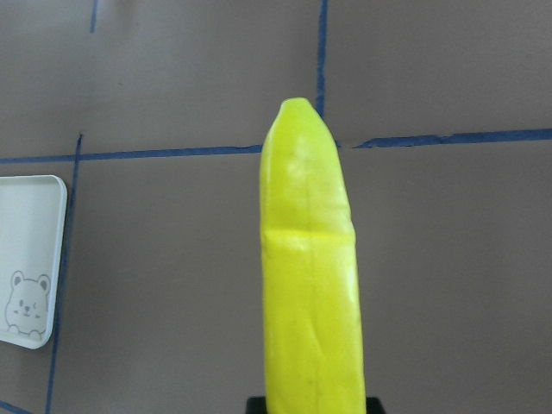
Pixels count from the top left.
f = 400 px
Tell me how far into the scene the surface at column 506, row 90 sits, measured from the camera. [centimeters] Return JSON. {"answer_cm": 37}
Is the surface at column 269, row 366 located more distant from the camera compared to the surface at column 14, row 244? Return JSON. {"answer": false}
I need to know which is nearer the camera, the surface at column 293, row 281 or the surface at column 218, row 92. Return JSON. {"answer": "surface at column 293, row 281"}
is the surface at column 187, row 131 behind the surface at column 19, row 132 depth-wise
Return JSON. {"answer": false}
